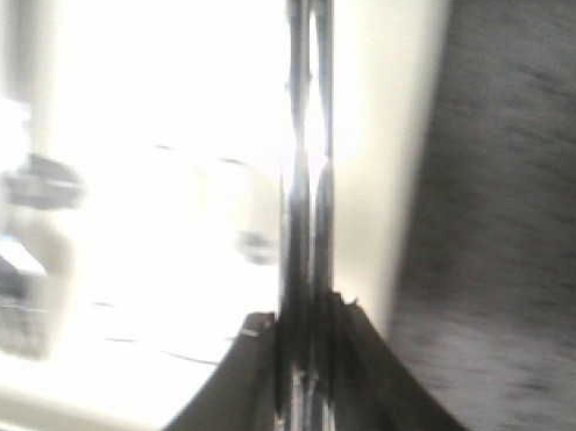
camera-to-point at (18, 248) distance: 20 cm
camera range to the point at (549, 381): 18 cm
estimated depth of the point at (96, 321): 20 cm
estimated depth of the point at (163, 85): 18 cm
